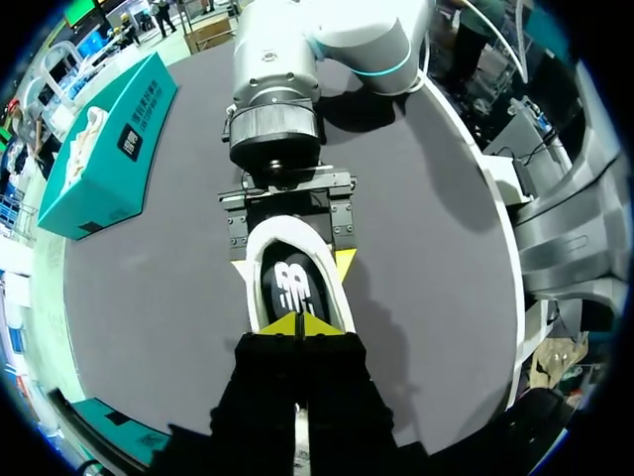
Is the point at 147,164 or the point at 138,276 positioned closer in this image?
the point at 138,276

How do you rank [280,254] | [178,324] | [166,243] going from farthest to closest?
[166,243], [178,324], [280,254]

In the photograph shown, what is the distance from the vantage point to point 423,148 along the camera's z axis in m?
0.291

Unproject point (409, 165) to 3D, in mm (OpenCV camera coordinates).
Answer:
(152, -110, 281)

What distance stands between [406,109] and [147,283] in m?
0.537

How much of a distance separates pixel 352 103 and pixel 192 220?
328 mm

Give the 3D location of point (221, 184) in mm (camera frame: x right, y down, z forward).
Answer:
(-127, -75, 276)

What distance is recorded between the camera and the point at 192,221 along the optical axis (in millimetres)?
262

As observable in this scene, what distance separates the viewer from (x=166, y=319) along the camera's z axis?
0.226 meters

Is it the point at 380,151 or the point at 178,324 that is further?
the point at 380,151

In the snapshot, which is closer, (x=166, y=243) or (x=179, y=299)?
(x=179, y=299)

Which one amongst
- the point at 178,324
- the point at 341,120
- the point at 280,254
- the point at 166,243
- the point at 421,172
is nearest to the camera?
the point at 280,254

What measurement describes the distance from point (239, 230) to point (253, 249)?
6.5 centimetres

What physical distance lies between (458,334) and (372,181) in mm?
250

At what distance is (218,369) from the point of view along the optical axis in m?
0.211

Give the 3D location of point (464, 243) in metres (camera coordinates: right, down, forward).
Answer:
(0.227, 0.009, 0.249)

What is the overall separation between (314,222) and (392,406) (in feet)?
0.885

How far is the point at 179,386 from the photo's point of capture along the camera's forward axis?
0.657ft

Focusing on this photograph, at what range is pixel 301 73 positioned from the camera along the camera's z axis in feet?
0.509

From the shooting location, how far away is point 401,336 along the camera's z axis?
0.220m

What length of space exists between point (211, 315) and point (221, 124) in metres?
0.310

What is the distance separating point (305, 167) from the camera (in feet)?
0.592

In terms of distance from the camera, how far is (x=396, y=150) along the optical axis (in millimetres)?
288
